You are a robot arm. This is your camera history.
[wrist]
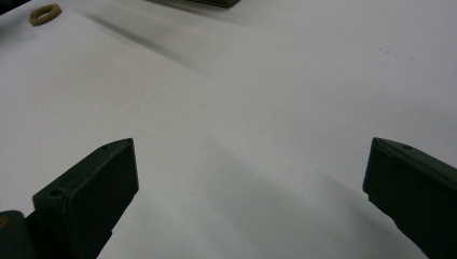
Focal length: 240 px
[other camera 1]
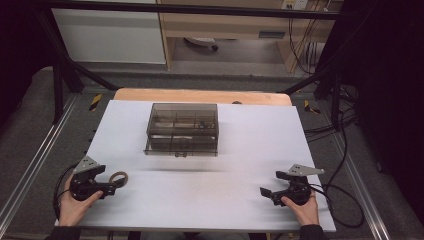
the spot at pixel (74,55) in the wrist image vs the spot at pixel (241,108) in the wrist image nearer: spot at pixel (241,108) in the wrist image
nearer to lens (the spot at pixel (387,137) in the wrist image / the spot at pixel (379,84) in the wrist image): spot at pixel (387,137) in the wrist image
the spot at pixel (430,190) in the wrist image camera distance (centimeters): 6.4
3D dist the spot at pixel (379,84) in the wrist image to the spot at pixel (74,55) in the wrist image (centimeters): 31.7
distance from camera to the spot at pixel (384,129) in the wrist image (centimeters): 12.9
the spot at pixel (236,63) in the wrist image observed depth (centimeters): 19.6
